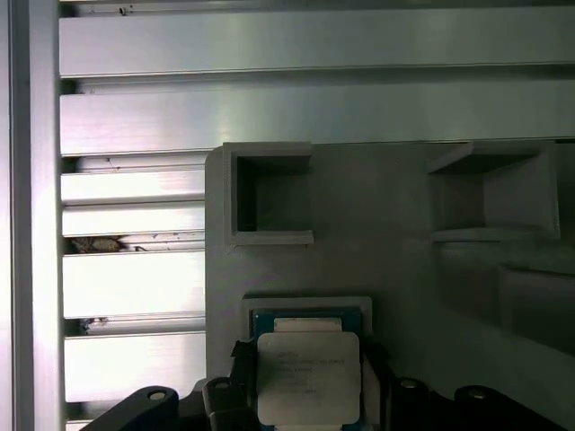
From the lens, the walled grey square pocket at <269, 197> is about 170 mm away.
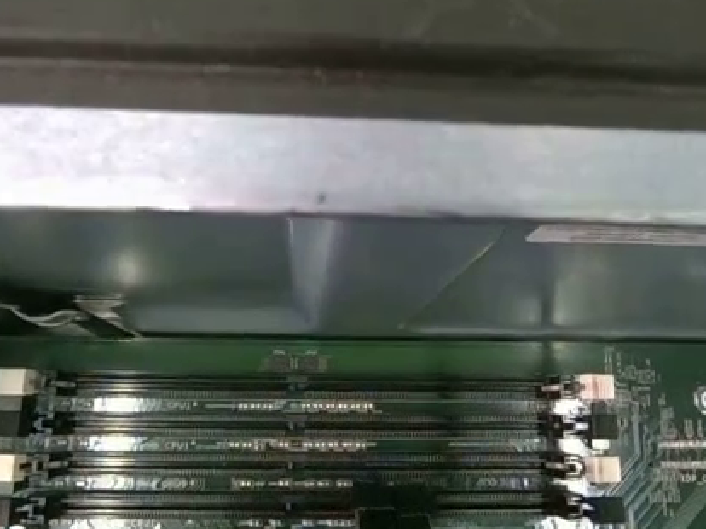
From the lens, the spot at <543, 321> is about 172 mm away.
